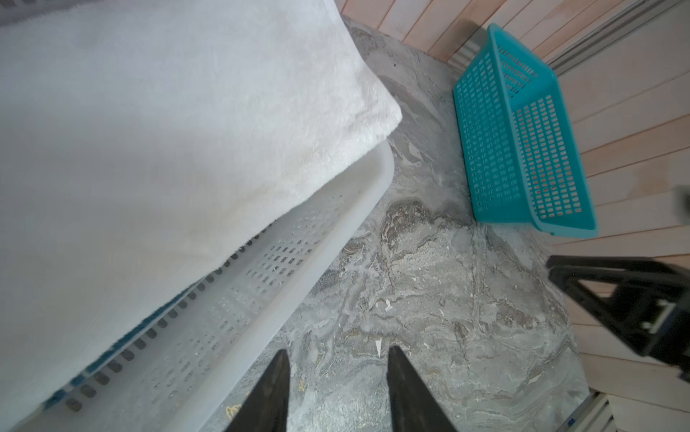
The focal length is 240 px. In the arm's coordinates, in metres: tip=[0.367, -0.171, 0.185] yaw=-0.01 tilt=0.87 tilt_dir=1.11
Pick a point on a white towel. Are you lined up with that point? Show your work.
White towel: pixel (183, 114)
Going straight down, the gripper lands at: (255, 324)
Offset right in the picture ≈ -0.078 m
Offset up in the picture ≈ 0.142 m
Picture right, in the arm's axes = (cos(yaw), sin(yaw)) = (cos(-0.01), sin(-0.01)) = (1.000, -0.010)
Picture up, in the arm's axes = (-sin(yaw), cos(yaw)) = (0.010, 1.000)
Move = offset right × picture right + offset up × picture up = -0.078 × (1.000, -0.010) + 0.142 × (0.010, 1.000) = (-0.077, 0.143) m
New position = tip + move = (0.367, -0.171) + (-0.077, 0.143) = (0.290, -0.028) m
Distance to move = √((-0.077)² + 0.143²) = 0.162 m
Lined up (within 0.02 m)? 0.162 ≥ 0.02, so no
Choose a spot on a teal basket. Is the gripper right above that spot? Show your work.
Teal basket: pixel (511, 140)
Going straight down, the gripper lands at: (255, 324)
Offset right in the picture ≈ 0.343 m
Offset up in the picture ≈ 0.243 m
Picture right, in the arm's axes = (cos(yaw), sin(yaw)) = (cos(-0.01), sin(-0.01)) = (1.000, -0.010)
Picture up, in the arm's axes = (-sin(yaw), cos(yaw)) = (0.010, 1.000)
Move = offset right × picture right + offset up × picture up = 0.343 × (1.000, -0.010) + 0.243 × (0.010, 1.000) = (0.345, 0.240) m
New position = tip + move = (0.367, -0.171) + (0.345, 0.240) = (0.712, 0.069) m
Distance to move = √(0.345² + 0.240²) = 0.420 m
Lined up (within 0.02 m)? 0.420 ≥ 0.02, so no
